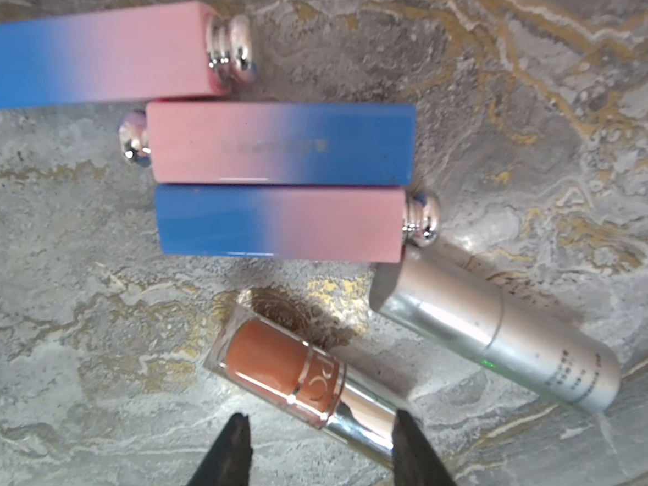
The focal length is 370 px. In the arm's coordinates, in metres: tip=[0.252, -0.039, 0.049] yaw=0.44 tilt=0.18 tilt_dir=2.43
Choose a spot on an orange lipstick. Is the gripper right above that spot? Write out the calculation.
Orange lipstick: pixel (279, 366)
Where the gripper would land: (332, 361)
Gap right in the picture ≈ -0.016 m
Gap up in the picture ≈ 0.001 m
Picture right, in the arm's axes = (cos(yaw), sin(yaw)) = (cos(0.44), sin(0.44)) = (0.905, 0.426)
Picture up, in the arm's axes = (-sin(yaw), cos(yaw)) = (-0.426, 0.905)
Move = gap right × picture right + gap up × picture up = -0.016 × (0.905, 0.426) + 0.001 × (-0.426, 0.905) = (-0.015, -0.006) m
Goal = tip + move = (0.252, -0.039) + (-0.015, -0.006) = (0.237, -0.045) m
Length of the move = √((-0.015)² + (-0.006)²) = 0.016 m
Lined up (within 0.02 m)? 0.016 < 0.02, so yes
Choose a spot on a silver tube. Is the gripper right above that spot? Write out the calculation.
Silver tube: pixel (502, 333)
Where the gripper would land: (332, 361)
Gap right in the picture ≈ 0.050 m
Gap up in the picture ≈ 0.017 m
Picture right, in the arm's axes = (cos(yaw), sin(yaw)) = (cos(0.44), sin(0.44)) = (0.905, 0.426)
Picture up, in the arm's axes = (-sin(yaw), cos(yaw)) = (-0.426, 0.905)
Move = gap right × picture right + gap up × picture up = 0.050 × (0.905, 0.426) + 0.017 × (-0.426, 0.905) = (0.038, 0.037) m
Goal = tip + move = (0.252, -0.039) + (0.038, 0.037) = (0.290, -0.002) m
Length of the move = √(0.038² + 0.037²) = 0.053 m
Lined up (within 0.02 m)? 0.053 ≥ 0.02, so no
